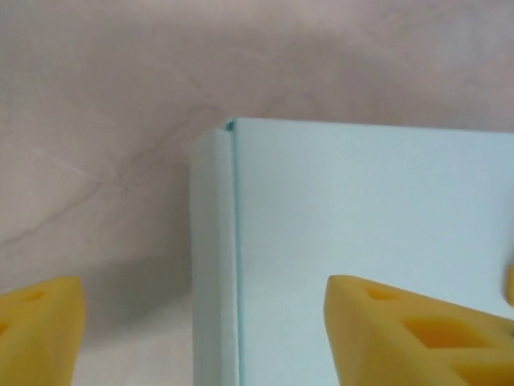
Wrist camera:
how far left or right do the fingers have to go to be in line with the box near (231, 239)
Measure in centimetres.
right 0.9 cm

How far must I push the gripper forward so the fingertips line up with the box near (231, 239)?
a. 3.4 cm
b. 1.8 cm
a. 3.4 cm

